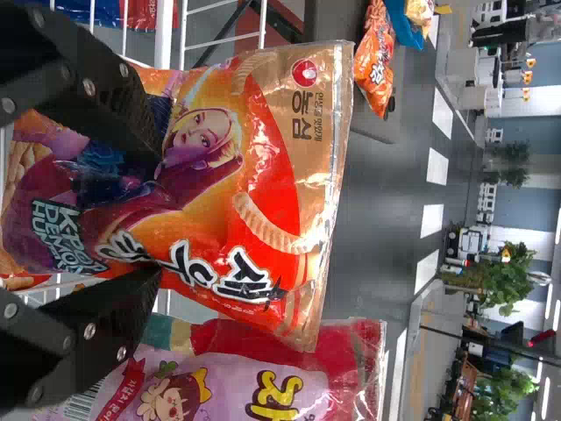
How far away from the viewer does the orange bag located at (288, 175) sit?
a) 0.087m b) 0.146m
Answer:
b
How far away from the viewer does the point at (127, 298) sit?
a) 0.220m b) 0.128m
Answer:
b
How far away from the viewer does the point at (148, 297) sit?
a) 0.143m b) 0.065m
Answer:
a
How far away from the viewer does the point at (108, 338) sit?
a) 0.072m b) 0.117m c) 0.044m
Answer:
b
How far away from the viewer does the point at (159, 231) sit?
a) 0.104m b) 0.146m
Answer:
b
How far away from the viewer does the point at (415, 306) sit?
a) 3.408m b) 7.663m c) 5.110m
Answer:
c
